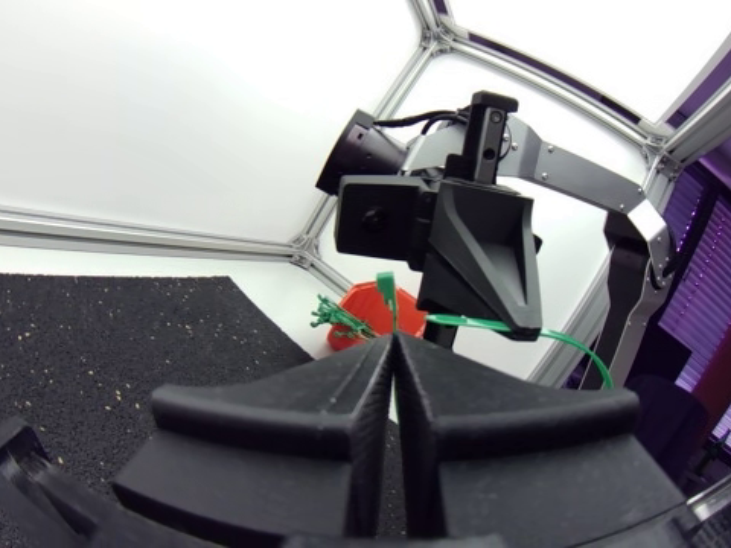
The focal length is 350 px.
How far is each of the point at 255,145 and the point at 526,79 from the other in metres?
0.692

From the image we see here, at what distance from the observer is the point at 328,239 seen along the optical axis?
3.155 ft

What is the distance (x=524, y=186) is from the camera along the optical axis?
0.759 metres

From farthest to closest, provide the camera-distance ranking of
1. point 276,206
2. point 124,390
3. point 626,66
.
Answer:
point 276,206
point 626,66
point 124,390

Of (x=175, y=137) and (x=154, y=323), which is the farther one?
(x=175, y=137)

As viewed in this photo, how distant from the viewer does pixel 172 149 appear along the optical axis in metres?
0.491

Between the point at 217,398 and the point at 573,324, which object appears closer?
the point at 217,398

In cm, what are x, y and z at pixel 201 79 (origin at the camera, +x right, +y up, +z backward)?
(-27.1, 30.3, -44.7)

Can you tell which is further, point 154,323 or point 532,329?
point 154,323

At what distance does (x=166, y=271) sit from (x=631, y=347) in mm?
686

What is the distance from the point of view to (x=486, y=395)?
49mm

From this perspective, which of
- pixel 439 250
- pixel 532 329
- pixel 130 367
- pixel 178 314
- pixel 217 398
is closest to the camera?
pixel 217 398

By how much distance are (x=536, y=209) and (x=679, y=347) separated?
1517mm

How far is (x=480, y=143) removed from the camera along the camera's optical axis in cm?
15.8

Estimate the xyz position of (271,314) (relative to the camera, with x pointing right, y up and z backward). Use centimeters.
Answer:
(-17.0, -7.4, -61.0)

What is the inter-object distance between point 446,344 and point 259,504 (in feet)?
0.630

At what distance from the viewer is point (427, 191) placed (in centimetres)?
18.3

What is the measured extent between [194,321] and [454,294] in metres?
0.398

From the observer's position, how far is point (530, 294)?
11.5cm

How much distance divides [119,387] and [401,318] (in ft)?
1.925

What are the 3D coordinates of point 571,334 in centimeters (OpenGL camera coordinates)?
(47.4, -14.9, -69.3)

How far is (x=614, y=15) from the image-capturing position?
1.197 feet

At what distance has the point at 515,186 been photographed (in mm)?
769
